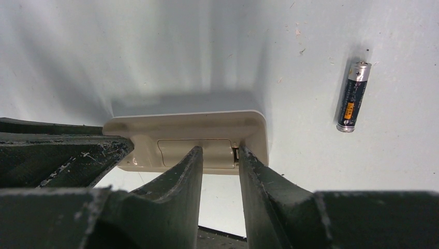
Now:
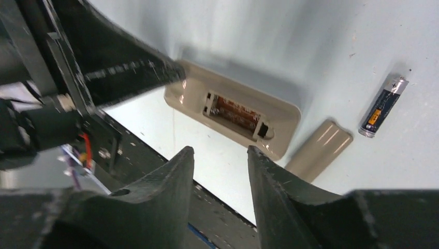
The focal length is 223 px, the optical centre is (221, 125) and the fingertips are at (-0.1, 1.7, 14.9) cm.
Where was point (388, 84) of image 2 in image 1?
[351, 73]
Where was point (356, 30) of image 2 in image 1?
[297, 24]
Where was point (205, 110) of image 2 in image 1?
[163, 161]
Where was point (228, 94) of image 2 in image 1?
[178, 134]
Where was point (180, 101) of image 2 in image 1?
[135, 163]
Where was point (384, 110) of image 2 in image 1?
[356, 101]
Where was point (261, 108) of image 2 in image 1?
[220, 133]
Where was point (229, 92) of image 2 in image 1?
[177, 132]
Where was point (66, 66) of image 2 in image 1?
out of view
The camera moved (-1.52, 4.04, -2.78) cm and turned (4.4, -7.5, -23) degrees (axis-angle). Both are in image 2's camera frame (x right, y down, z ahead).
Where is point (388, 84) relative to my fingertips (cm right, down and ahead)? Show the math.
Match in image 1: (351, 73)
Lens distortion: small
Without the rotation = (351, 73) rotated by (-4.4, 7.5, 23) degrees = (400, 152)
Parallax in y = 152 - 84 = 68 px
Pixels from centre = 152 - 125 = 27 px
Depth = (focal length * move down - pixels from centre * move ahead) / parallax = (223 * 4.04 - 27 * (-2.78)) / 68 = (900.92 - (-75.06)) / 68 = 975.98 / 68 = 14.4 cm
Right of the camera = (x - centre x) * depth / focal length = (388 - 221) * 14.4 / 223 = 10.8 cm
Down from the camera = (y - centre y) * depth / focal length = (84 - 125) * 14.4 / 223 = -2.6 cm
Offset = (right, down, depth) - fingertips = (10.8, -2.6, 14.4) - (-0.1, 1.7, 14.9) = (10.9, -4.3, -0.5) cm
Between the fingers? no
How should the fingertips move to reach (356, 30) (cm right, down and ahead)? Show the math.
Match in image 1: (297, 24)
Lens distortion: small
Without the rotation = (297, 24) rotated by (-4.4, 7.5, 23) degrees = (360, 82)
Parallax in y = 82 - 30 = 52 px
Pixels from centre = 82 - 125 = -43 px
Depth = (focal length * move down - pixels from centre * move ahead) / parallax = (223 * 4.04 - (-43) * (-2.78)) / 52 = (900.92 - 119.54) / 52 = 781.38 / 52 = 15.0 cm
Right of the camera = (x - centre x) * depth / focal length = (356 - 221) * 15.0 / 223 = 9.1 cm
Down from the camera = (y - centre y) * depth / focal length = (30 - 125) * 15.0 / 223 = -6.4 cm
Offset = (right, down, depth) - fingertips = (9.1, -6.4, 15.0) - (-0.1, 1.7, 14.9) = (9.2, -8.1, 0.1) cm
Between the fingers? no
